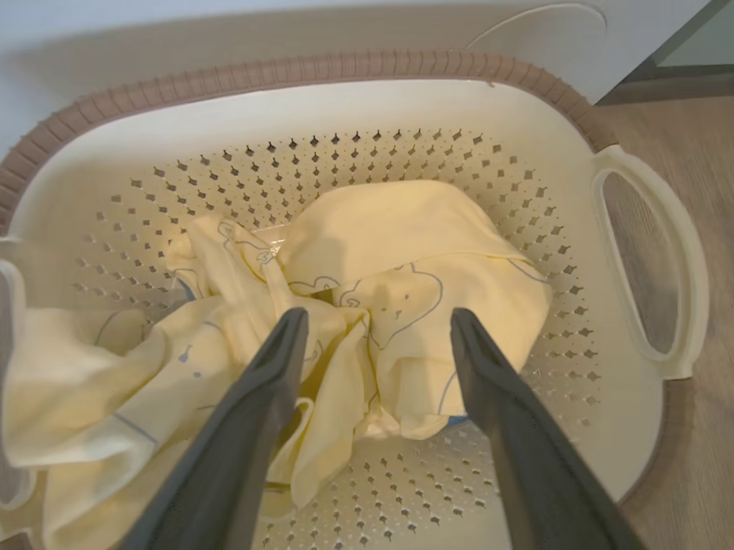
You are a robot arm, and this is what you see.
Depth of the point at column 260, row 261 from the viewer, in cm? 22.1 centimetres
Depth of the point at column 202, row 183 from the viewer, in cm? 21.9 centimetres
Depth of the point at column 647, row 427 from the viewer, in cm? 15.9 centimetres
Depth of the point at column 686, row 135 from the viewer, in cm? 37.5 centimetres
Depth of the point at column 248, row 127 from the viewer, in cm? 19.5 centimetres
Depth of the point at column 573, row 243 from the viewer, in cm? 19.6 centimetres
